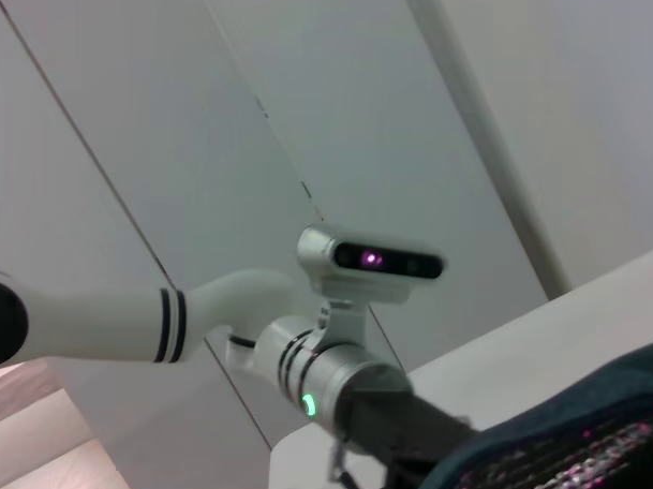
Prompt: For the surface at <605, 263> and the surface at <139, 14>, whose distance to the camera is larger?
Response: That's the surface at <139, 14>.

Prompt: Judge whether the surface at <20, 228> lies more than 3.5 m away from the camera. (Y/N)
Response: N

Prompt: Depth to the surface at <346, 152>, please. Measure in m.
Response: Close to 1.50 m.

Prompt: What is the distance between the camera and the surface at <401, 63>, in m?
Response: The depth is 1.44 m.

Prompt: Camera distance of the surface at <30, 257>, in m?
Response: It's about 1.55 m away.

Prompt: So how far is the surface at <30, 257> from the surface at <472, 135>, in m?
Response: Somewhere around 1.07 m.

Prompt: Estimate the distance between the camera and the surface at <472, 135>. Measure in m.
Response: The surface at <472, 135> sits about 1.49 m away.

